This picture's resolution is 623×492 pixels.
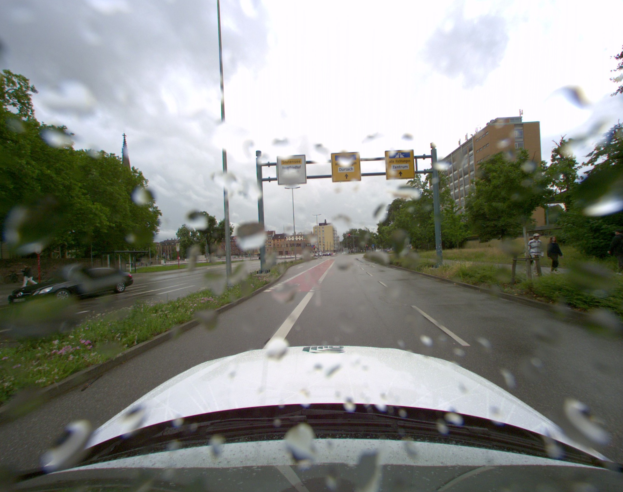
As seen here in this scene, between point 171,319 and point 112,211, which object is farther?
point 112,211

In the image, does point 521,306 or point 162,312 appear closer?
point 162,312

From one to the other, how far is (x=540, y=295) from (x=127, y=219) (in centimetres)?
4564

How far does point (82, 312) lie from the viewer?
339 inches

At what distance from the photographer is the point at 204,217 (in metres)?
52.4

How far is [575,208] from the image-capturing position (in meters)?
15.2

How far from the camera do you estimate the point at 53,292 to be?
36.6 ft

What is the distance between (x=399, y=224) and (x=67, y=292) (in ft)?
71.1

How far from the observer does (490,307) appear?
6206 mm

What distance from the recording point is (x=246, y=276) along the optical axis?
14726mm

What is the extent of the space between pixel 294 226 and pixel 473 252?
25630 mm

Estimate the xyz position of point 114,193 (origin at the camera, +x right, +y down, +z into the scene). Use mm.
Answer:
(-21849, -5682, 28806)

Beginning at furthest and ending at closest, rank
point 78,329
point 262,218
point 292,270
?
1. point 292,270
2. point 262,218
3. point 78,329

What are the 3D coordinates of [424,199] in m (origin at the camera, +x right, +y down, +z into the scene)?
(19.68, -7.86, 43.01)

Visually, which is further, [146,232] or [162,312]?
[146,232]

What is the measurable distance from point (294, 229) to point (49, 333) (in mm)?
37397

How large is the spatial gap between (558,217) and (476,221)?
519 inches

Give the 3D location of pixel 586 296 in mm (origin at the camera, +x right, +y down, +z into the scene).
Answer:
(5914, 1078, 5169)

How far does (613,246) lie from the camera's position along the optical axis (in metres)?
9.02

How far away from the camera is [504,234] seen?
26.9 m

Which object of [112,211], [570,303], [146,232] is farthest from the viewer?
[146,232]

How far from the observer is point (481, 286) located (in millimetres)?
8922

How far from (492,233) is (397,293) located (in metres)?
26.0
